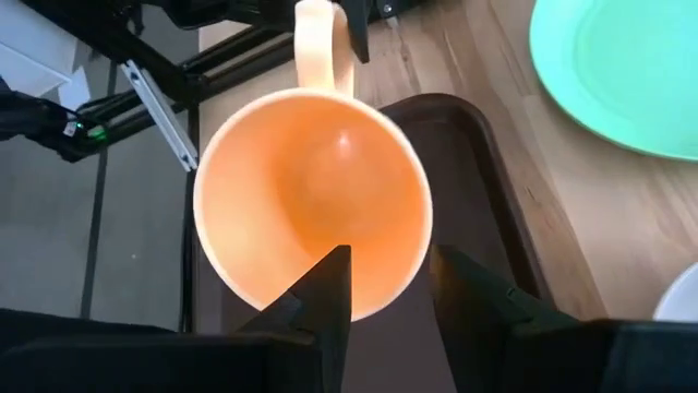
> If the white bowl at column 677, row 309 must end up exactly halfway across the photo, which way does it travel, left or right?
Left.
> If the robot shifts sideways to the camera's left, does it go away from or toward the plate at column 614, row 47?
Away from.
